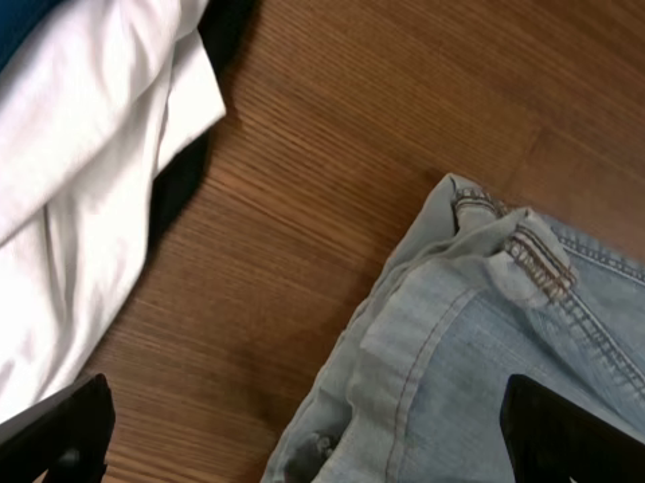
Compute the depth of the point at 188,108 in camera coordinates. [cm] Answer in JSON.
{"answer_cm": 15.7}
I need the actual distance from the point at 188,108 to the point at 454,110, not the on-screen one. [cm] Answer in JSON.
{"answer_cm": 11.8}
How far is it from the point at 321,370 over to the point at 284,196 in cm? Answer in JSON.
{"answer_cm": 8.2}
From the point at 341,346, how far is the point at 45,90 in cm? Answer in JSON.
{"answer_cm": 15.1}
Distance of the point at 321,370 from the lens in cm? Answer in JSON.
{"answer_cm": 20.2}
Check: the point at 284,196 nearer than 34 cm to camera? Answer in JSON.
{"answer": true}
Which sits closer to the camera, the point at 462,238 or the point at 45,90, in this frame? Answer in JSON.
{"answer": "point at 45,90"}
